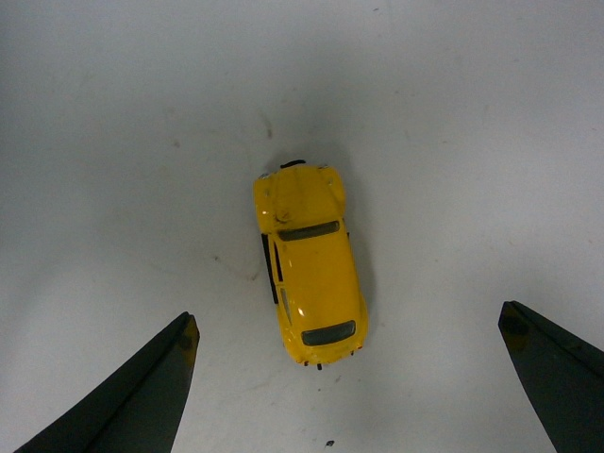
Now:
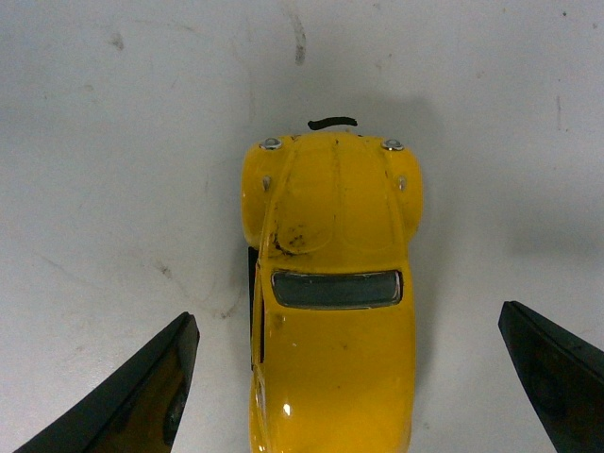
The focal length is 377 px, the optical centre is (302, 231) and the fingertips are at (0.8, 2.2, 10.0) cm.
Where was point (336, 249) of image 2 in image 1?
[305, 215]
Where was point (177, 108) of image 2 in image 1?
[212, 170]
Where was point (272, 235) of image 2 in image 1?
[273, 215]
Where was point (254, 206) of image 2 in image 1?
[262, 206]
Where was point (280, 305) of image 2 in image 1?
[284, 241]
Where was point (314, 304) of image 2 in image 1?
[299, 238]
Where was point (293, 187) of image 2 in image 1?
[280, 192]
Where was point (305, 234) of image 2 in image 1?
[289, 211]
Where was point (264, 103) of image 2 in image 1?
[256, 160]
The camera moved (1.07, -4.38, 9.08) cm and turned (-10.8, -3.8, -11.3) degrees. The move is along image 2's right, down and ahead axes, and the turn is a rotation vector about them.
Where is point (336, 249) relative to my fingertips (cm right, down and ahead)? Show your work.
In image 1: (305, 215)
Lens distortion: small
With the camera's turn undone = (305, 215) rotated by (10.8, 3.8, 11.3) degrees = (341, 146)
Parallax in y = 146 - 249 = -103 px
Pixels from centre = 146 - 231 = -85 px
Depth = (focal length * move down - pixels from centre * move ahead) / parallax = (377 * (-4.38) - (-85) * 9.08) / (-103) = (-1651.26 - (-771.8)) / (-103) = -879.46 / (-103) = 8.5 cm
Right of the camera = (x - centre x) * depth / focal length = (336 - 302) * 8.5 / 377 = 0.8 cm
Down from the camera = (y - centre y) * depth / focal length = (249 - 231) * 8.5 / 377 = 0.4 cm
Offset = (right, down, depth) - fingertips = (0.8, 0.4, 8.5) - (0.8, 2.2, 10.0) = (0.0, -1.8, -1.5) cm
Would the fingertips close on that exact spot? no
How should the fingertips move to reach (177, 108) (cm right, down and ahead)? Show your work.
In image 1: (212, 170)
Lens distortion: small
With the camera's turn undone = (212, 170) rotated by (10.8, 3.8, 11.3) degrees = (255, 81)
Parallax in x = 255 - 177 = 78 px
Pixels from centre = 255 - 302 = -47 px
Depth = (focal length * move right - pixels from centre * move ahead) / parallax = (377 * 1.07 - (-47) * 9.08) / 78 = (403.39 - (-426.76)) / 78 = 830.15 / 78 = 10.6 cm
Right of the camera = (x - centre x) * depth / focal length = (177 - 302) * 10.6 / 377 = -3.5 cm
Down from the camera = (y - centre y) * depth / focal length = (108 - 231) * 10.6 / 377 = -3.5 cm
Offset = (right, down, depth) - fingertips = (-3.5, -3.5, 10.6) - (0.8, 2.2, 10.0) = (-4.3, -5.7, 0.6) cm
Would the fingertips close on that exact spot? no
